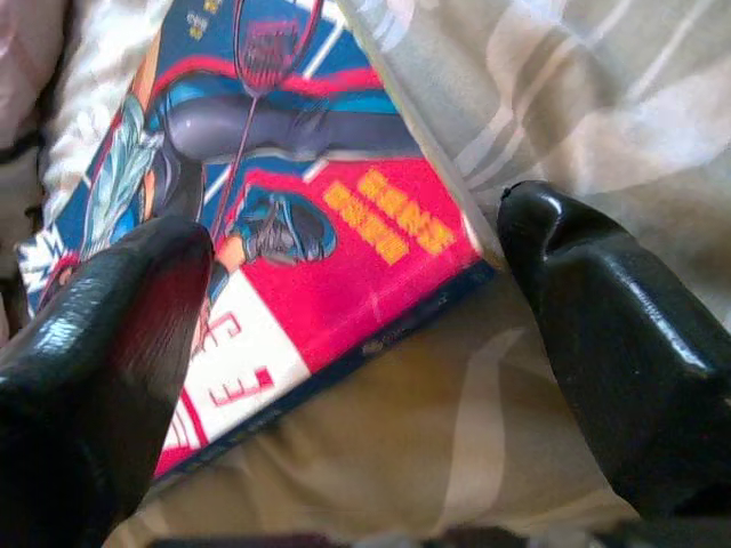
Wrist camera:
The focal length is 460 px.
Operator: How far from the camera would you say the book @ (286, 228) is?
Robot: about 12.6 cm
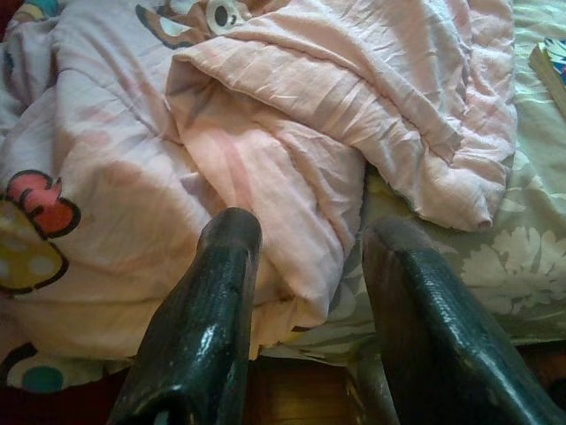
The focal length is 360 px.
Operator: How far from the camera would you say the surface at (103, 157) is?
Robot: about 22.1 cm
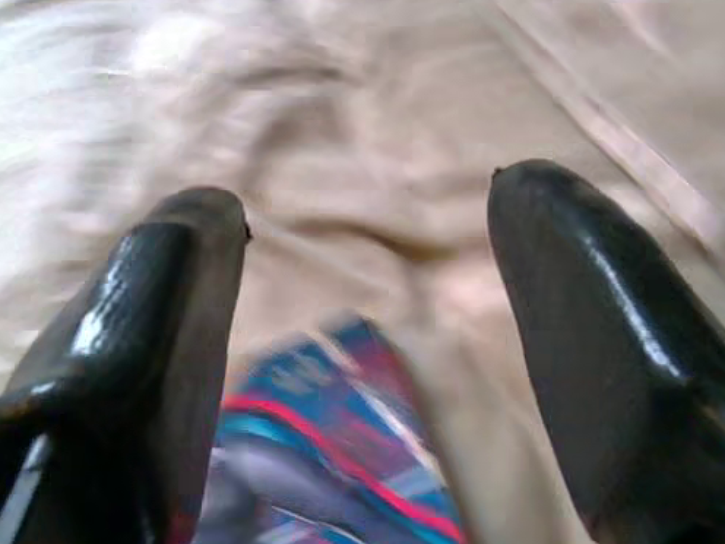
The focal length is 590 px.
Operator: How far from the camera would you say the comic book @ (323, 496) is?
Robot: about 22.0 cm
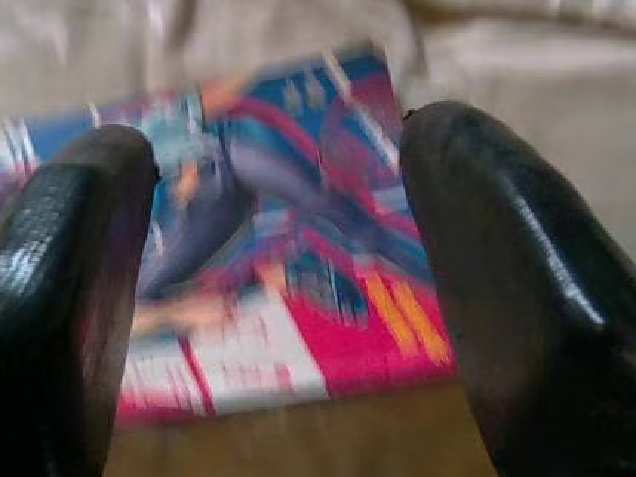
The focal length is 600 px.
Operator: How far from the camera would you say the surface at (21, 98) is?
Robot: about 29.1 cm
